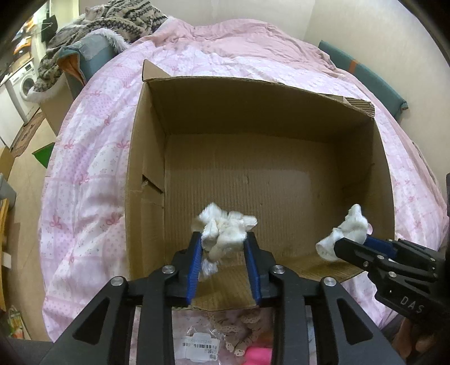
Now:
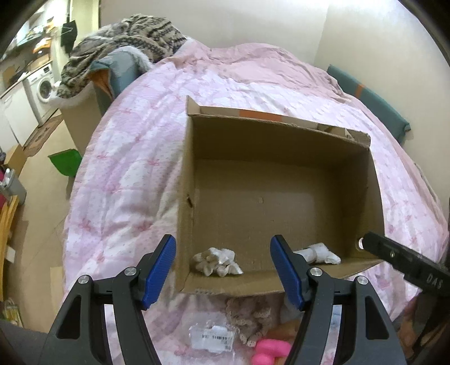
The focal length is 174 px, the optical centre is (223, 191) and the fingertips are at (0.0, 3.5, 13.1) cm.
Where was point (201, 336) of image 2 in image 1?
[182, 345]
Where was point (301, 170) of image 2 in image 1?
[293, 143]
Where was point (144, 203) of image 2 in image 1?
[111, 192]
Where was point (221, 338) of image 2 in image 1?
[204, 346]
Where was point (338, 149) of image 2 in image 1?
[337, 117]
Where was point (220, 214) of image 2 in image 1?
[195, 199]
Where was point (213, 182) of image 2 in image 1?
[187, 161]
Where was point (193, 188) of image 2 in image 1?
[162, 170]
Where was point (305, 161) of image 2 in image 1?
[298, 132]
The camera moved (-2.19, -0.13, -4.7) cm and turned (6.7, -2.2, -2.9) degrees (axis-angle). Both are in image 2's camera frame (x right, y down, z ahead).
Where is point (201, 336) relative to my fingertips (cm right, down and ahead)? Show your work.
Match in image 1: (182, 345)
Lens distortion: too large to triangulate
Depth by eye ≈ 16.1 cm
Right of the camera ≈ -2.7 cm
Down from the camera ≈ 18.6 cm
Offset = (right, down, depth) - fingertips = (-2.7, 18.6, 16.1) - (0.0, 3.5, 13.1) = (-2.7, 15.1, 3.0) cm
Between the fingers? no
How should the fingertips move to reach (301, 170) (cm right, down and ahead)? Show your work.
Match in image 1: (293, 143)
Lens distortion: small
Corrected for the turn = (293, 143) rotated by (-6.7, 2.2, 2.9) degrees = (301, 167)
Shift in y = 167 - 170 = -3 px, too small to triangulate
Depth by eye ≈ 29.0 cm
Right of the camera ≈ 14.1 cm
Down from the camera ≈ -3.7 cm
Offset = (right, down, depth) - fingertips = (14.1, -3.7, 29.0) - (0.0, 3.5, 13.1) = (14.1, -7.2, 15.9) cm
Between the fingers? no
